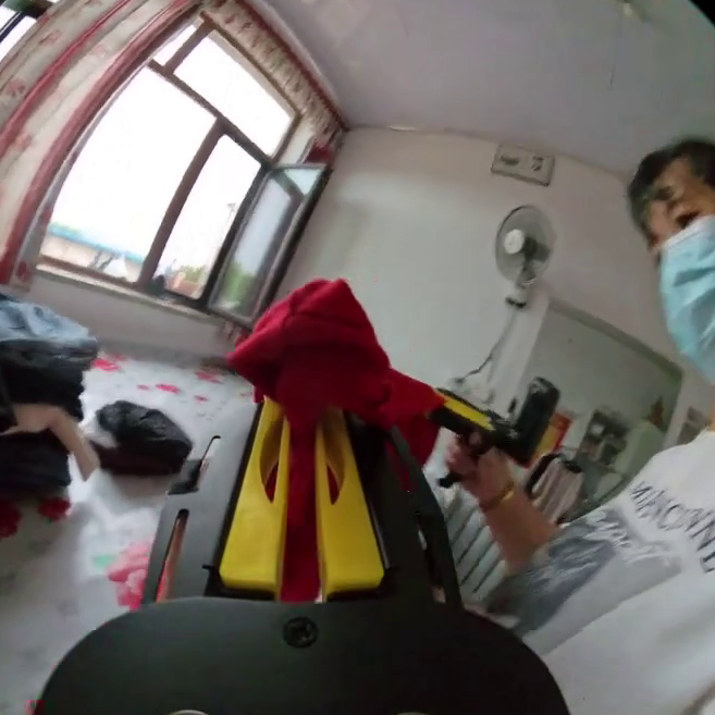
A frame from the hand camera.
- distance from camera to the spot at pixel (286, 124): 308 cm
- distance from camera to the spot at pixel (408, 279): 275 cm
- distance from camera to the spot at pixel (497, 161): 256 cm
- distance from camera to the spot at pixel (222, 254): 295 cm
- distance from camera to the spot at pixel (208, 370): 272 cm
